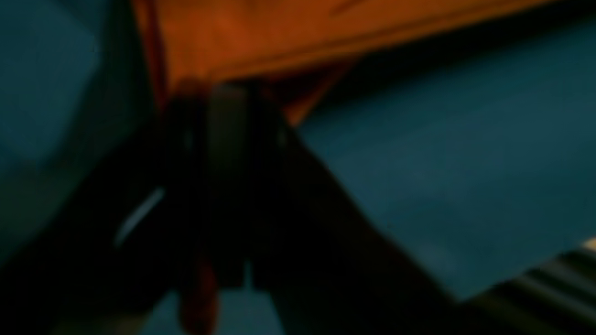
> How much distance separates the camera from point (16, 156) in mm?
Approximately 117mm.
> How much distance separates the camera from point (395, 177) in mm?
Approximately 169mm.
> How much distance separates the camera from point (109, 37) in mm?
Approximately 120mm.
> How much distance separates the camera from point (158, 48) in mm?
Approximately 123mm.
> How much distance separates the camera from point (44, 81) in mm?
Approximately 116mm.
> How much distance separates the camera from point (157, 96) in mm?
Approximately 126mm.
> Measure the straight-line distance from point (158, 48) to point (395, 177). In mm, please.
Approximately 88mm.
> What distance is there between point (16, 156) and point (157, 96) in mm?
Approximately 39mm.
